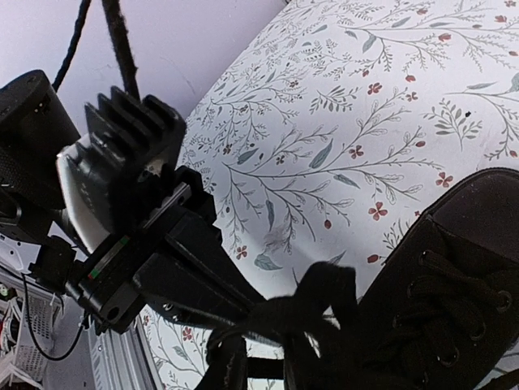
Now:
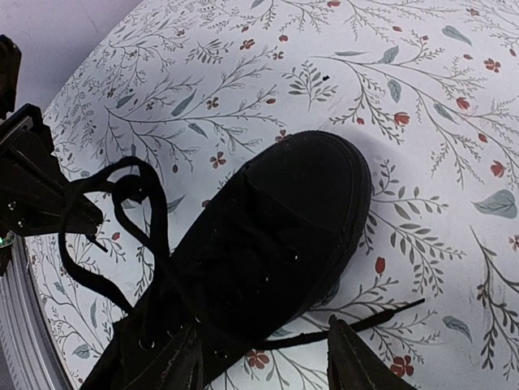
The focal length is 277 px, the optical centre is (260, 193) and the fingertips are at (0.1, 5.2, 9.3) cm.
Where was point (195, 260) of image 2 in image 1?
[395, 321]
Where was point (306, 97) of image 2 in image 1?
[455, 136]
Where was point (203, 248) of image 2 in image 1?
[398, 307]
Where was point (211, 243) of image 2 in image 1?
[409, 299]
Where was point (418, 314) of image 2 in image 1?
out of view
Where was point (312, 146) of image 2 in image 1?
[500, 184]
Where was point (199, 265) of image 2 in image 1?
[400, 326]
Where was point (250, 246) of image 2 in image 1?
[463, 297]
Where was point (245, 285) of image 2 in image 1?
[461, 340]
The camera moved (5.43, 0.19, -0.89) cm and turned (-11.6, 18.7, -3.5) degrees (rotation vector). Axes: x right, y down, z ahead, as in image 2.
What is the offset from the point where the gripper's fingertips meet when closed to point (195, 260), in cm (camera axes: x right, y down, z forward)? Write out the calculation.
Same point in image 1: (395, 321)
Lens distortion: too large to triangulate
Depth ≈ 14.4 cm
Right of the camera ≈ -3.5 cm
Down from the camera ≈ 3.6 cm
From the fingertips = (right, down, depth) - fingertips = (-3.5, 3.6, 14.4) - (0.1, 5.2, 9.3) = (-3.6, -1.6, 5.1) cm
Between the fingers? no
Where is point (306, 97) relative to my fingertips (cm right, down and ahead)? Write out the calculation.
Same point in image 1: (455, 136)
Lens distortion: too large to triangulate
Depth ≈ 20.7 cm
Right of the camera ≈ 3.6 cm
Down from the camera ≈ -7.5 cm
From the fingertips = (right, down, depth) - fingertips = (3.6, -7.5, 20.7) - (0.1, 5.2, 9.3) = (3.5, -12.7, 11.4) cm
Between the fingers? no
